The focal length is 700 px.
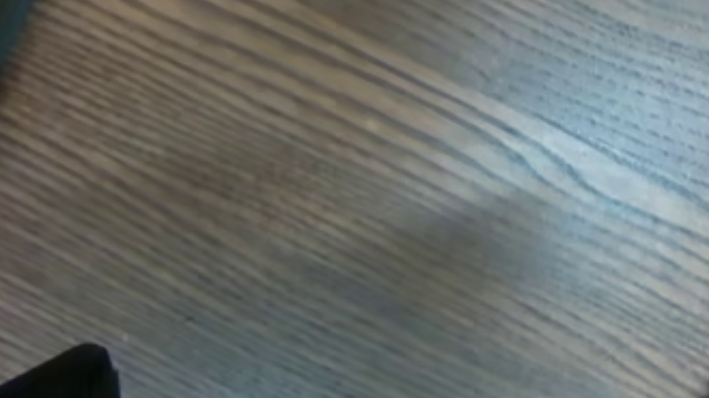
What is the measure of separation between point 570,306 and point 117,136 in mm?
152

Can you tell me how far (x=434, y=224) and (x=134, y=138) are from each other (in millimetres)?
97

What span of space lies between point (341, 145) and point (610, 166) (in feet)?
0.283

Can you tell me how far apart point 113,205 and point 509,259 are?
12.5 centimetres

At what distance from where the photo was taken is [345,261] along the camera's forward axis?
227mm

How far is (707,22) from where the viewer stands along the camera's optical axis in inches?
8.19

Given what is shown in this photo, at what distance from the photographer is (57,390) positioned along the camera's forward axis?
9.1cm

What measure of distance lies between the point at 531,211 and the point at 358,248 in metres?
0.056

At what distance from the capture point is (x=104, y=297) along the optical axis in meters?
0.236

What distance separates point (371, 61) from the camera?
0.221 m

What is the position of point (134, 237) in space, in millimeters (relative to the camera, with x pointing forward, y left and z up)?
(233, 66, -11)

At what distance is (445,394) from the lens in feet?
0.747

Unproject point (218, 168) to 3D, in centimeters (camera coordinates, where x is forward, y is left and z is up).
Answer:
(22.9, 4.1, 1.0)

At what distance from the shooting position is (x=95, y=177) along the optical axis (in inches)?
9.16

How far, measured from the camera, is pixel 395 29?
0.219 m

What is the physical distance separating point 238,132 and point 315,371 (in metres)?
0.079

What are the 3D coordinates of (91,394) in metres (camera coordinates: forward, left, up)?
(0.098, 0.032, -0.024)

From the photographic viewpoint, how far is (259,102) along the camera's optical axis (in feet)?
0.739

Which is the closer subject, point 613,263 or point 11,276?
point 613,263
